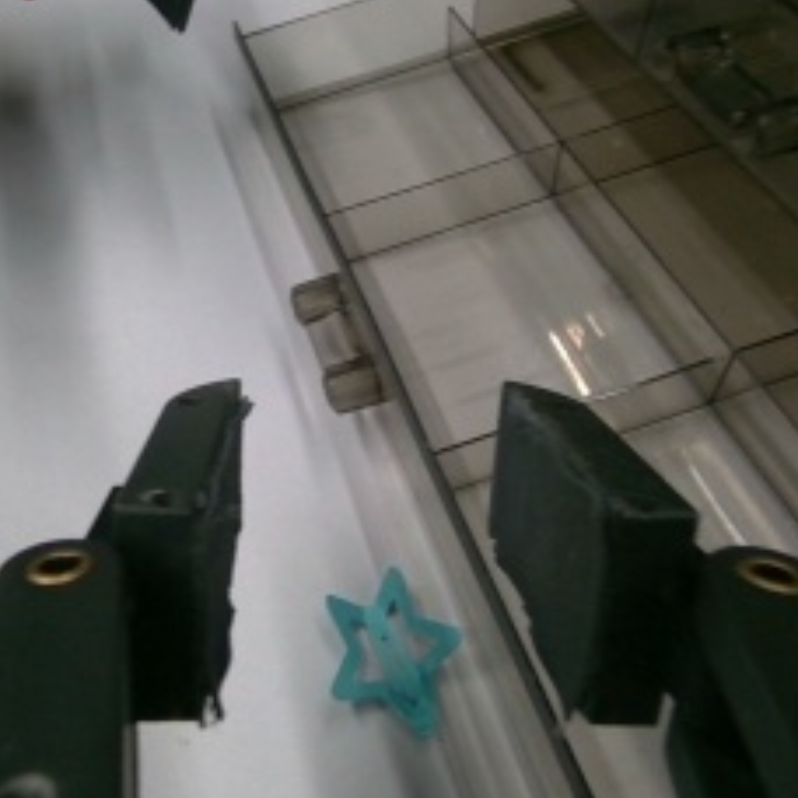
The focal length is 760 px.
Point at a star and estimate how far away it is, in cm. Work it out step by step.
Pixel: (411, 638)
Endpoints: (371, 701), (403, 579)
Span in the image = √((403 - 371)² + (701 - 579)²) = 126 px
True span ≈ 2.3 cm
Depth = focal length × true span / span in the image = 760 × 2.3 / 126 = 13.9 cm
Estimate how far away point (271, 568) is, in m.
0.155
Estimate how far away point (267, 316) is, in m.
0.195
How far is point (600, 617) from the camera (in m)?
0.073
